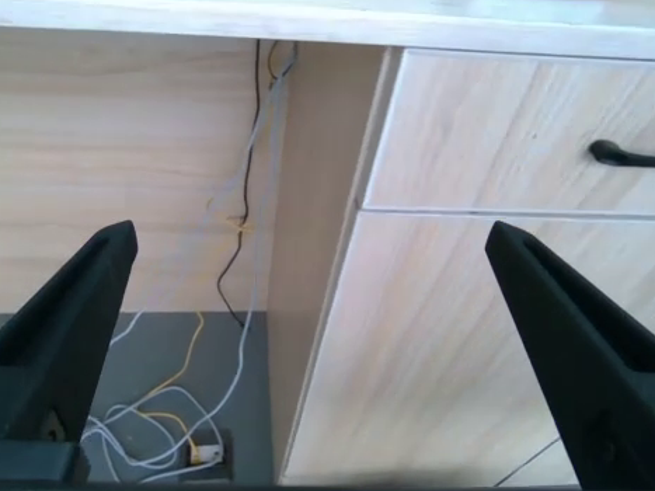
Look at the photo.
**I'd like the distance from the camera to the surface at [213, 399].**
About 1056 millimetres.

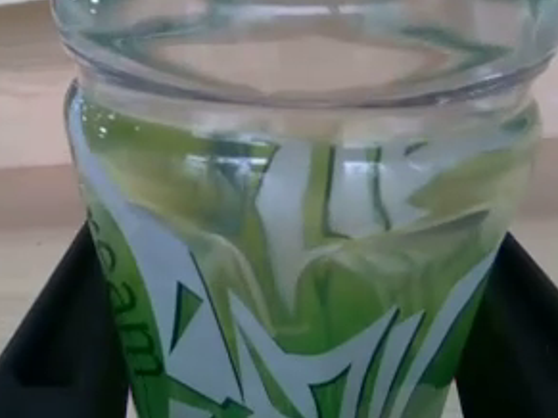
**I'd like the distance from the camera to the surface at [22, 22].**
About 520 millimetres.

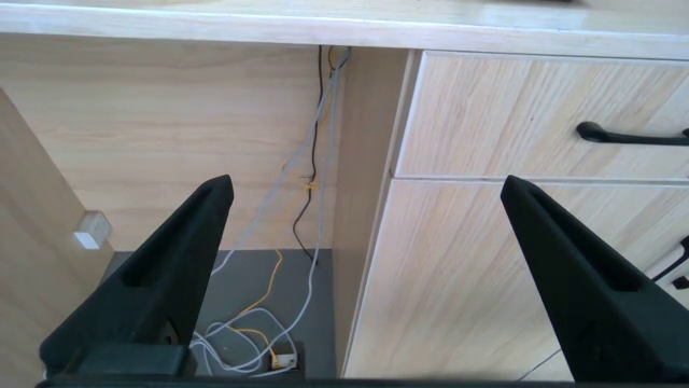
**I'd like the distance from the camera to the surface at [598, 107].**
About 287 millimetres.

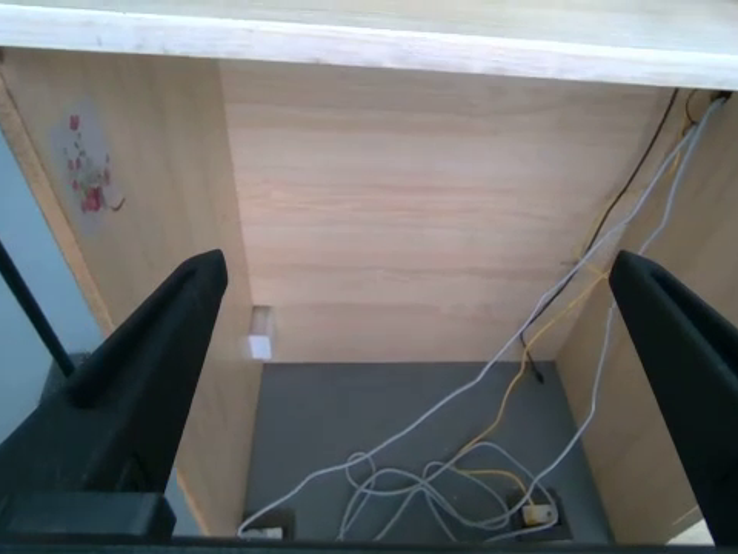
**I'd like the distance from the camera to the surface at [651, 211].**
About 889 millimetres.

